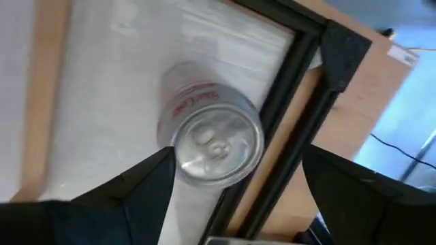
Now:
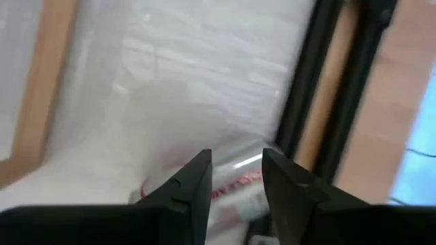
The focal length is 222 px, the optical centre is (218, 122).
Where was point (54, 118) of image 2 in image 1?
[47, 165]
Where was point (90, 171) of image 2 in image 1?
hidden
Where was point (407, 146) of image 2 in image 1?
hidden
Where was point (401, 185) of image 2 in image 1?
hidden
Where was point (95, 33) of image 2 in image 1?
[75, 98]
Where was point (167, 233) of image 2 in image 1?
on the gripper
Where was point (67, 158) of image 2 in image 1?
[61, 190]
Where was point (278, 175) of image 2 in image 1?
on the gripper
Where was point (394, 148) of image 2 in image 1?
hidden
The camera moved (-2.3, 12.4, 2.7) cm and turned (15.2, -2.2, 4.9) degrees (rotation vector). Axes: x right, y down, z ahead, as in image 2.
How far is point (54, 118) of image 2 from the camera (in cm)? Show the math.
In image 1: (47, 165)
Lens distortion: small
Without the rotation = (47, 165) rotated by (-15.2, 2.2, -4.9) degrees = (51, 245)
Shift in y = 245 - 118 = 127 px
Pixels from centre = 245 - 122 = 123 px
Depth = (focal length × move down - pixels from centre × move ahead) / shift = (222 × 12.4 - 123 × 2.7) / 127 = (2752.8 - 332.1) / 127 = 2420.7 / 127 = 19.1 cm
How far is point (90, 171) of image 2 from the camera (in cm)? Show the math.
In image 1: hidden, so can't triangulate
Depth by eye ≈ 20.5 cm
